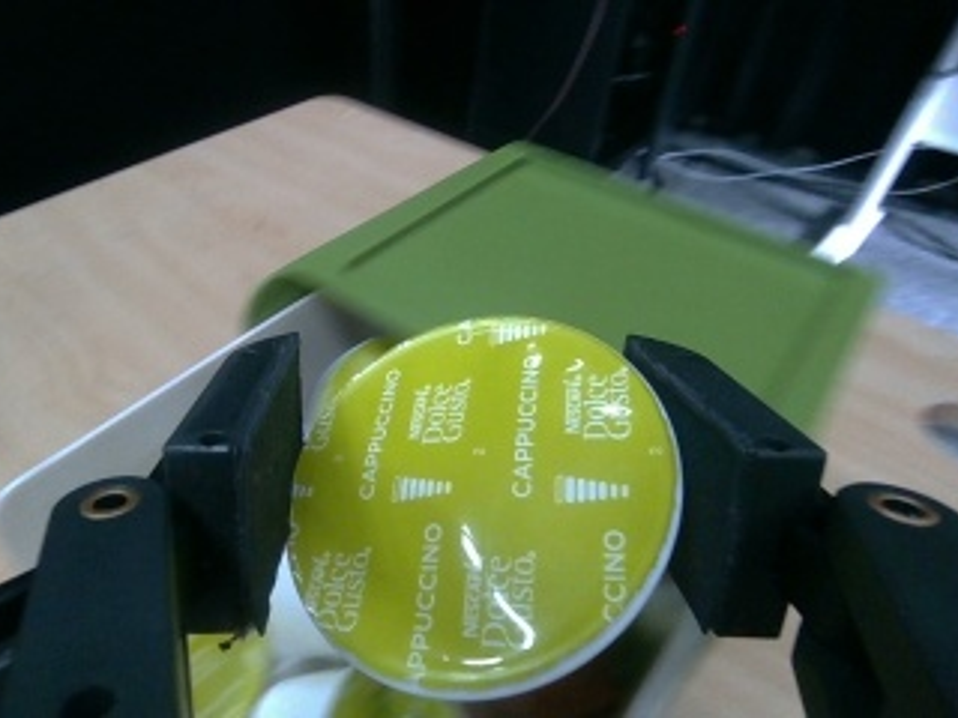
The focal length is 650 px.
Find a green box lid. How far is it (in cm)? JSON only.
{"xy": [600, 276], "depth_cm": 20.0}
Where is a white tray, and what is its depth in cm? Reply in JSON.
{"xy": [91, 450], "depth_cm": 16.5}
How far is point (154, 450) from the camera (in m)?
0.181
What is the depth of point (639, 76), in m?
1.643
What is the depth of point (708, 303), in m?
0.192
